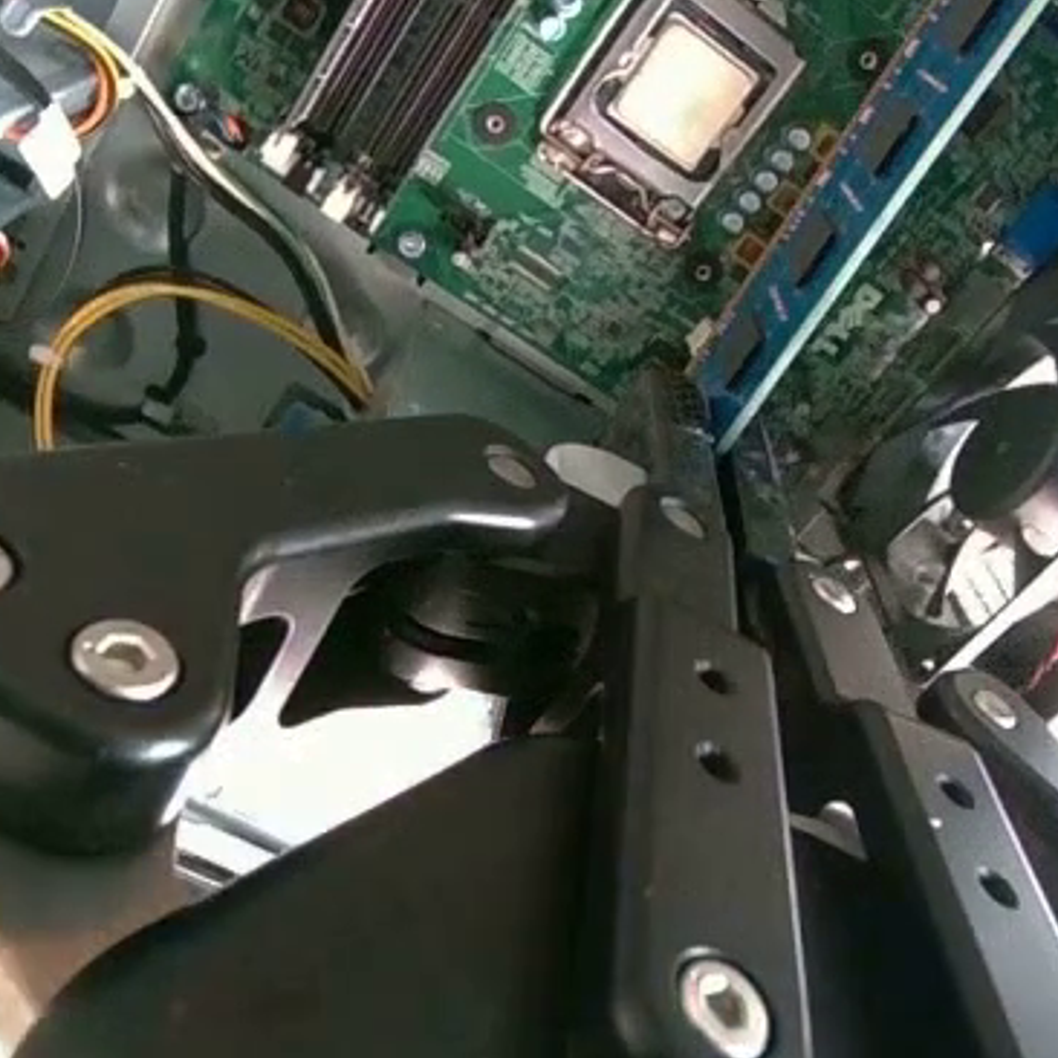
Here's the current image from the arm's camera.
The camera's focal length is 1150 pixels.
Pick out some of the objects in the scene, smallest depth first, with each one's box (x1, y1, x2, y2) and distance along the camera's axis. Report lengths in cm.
- white cable connector: [17, 101, 81, 199]; 25.6 cm
- yellow cable: [32, 280, 373, 451]; 30.5 cm

